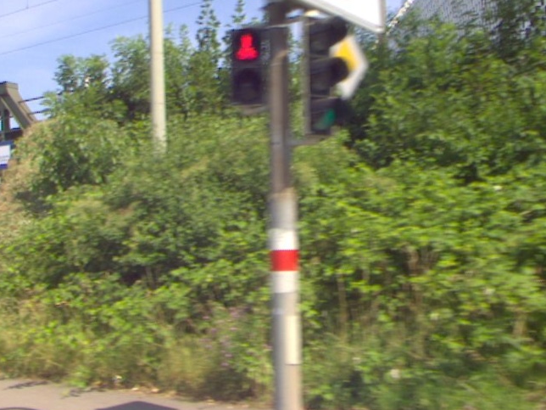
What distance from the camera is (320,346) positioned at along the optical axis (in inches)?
384

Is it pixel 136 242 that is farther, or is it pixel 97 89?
pixel 97 89

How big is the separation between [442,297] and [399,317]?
0.67 meters

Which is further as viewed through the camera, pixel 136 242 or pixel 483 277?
pixel 136 242

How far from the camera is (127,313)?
35.6ft

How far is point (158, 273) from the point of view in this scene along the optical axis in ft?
36.5

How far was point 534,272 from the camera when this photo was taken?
835 cm

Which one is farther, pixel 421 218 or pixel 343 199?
pixel 343 199

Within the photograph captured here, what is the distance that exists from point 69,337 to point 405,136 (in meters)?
7.24

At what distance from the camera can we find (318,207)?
11495mm

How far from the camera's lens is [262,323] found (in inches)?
362

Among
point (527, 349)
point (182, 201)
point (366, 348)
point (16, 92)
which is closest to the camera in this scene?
point (527, 349)

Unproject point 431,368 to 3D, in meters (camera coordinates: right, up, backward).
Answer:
(1.55, -1.56, -8.33)

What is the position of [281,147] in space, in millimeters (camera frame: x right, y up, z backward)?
(103, 804, -12316)

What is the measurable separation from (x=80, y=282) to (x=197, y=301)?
193 centimetres

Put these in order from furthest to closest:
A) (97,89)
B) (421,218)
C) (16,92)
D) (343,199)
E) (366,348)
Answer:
(16,92) → (97,89) → (343,199) → (421,218) → (366,348)

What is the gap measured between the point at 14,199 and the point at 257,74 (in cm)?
1841

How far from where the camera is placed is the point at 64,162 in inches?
660

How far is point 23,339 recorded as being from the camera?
11.0 m

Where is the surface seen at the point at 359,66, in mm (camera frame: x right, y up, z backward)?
(653, 1020, -6613)

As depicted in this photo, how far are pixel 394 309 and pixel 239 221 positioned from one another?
10.2ft

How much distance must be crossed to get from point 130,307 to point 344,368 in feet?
10.3

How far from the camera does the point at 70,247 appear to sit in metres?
11.4
